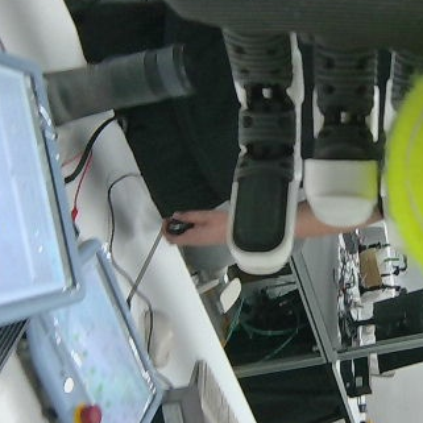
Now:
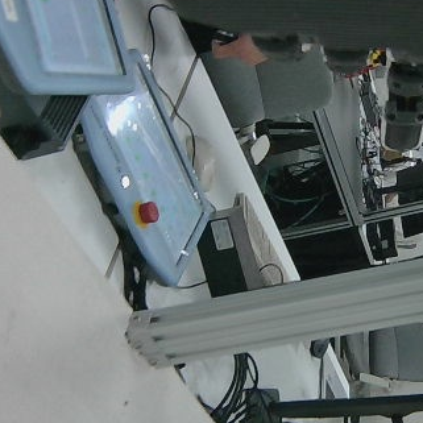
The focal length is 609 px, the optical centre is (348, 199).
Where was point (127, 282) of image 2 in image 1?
out of view
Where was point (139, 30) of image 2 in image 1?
[102, 213]
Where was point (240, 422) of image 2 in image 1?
out of view
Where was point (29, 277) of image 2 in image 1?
out of view
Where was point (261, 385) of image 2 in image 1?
out of view
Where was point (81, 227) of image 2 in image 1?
out of view
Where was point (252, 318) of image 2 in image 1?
out of view
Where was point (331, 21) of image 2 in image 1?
on the gripper
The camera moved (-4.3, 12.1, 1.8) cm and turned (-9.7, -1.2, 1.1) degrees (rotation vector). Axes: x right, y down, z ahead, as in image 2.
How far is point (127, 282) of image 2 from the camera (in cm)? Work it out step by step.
Same point in image 1: out of view, so can't triangulate
Estimated depth: about 73.7 cm
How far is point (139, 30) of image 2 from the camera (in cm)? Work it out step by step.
Same point in image 1: (102, 213)
Lens distortion: small
Corrected for the turn = (102, 213) rotated by (9.7, 1.2, -1.1) degrees = (114, 114)
Shift in y = 114 - 30 = 84 px
Pixels from centre = 114 - 199 = -85 px
Depth = (focal length * move down - pixels from centre * move ahead) / shift = (609 * 12.1 - (-85) * 1.8) / 84 = (7368.9 - (-153)) / 84 = 7521.9 / 84 = 89.5 cm
